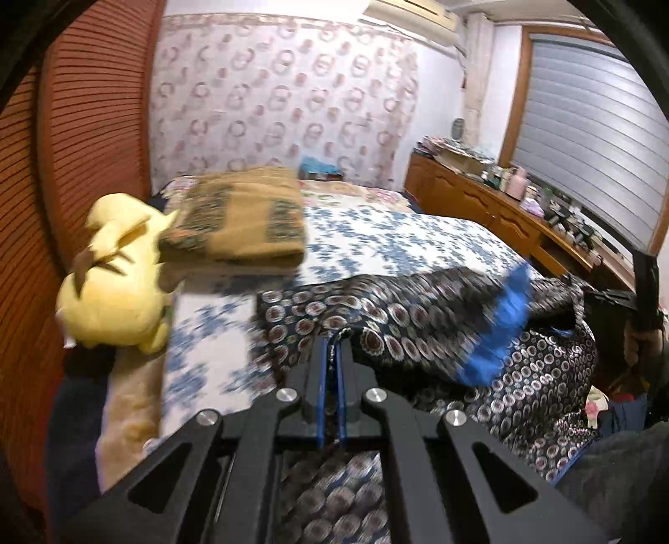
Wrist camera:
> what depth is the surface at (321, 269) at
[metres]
~0.324 m
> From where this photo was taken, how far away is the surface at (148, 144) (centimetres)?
~87.6 cm
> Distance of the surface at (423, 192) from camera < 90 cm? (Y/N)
N
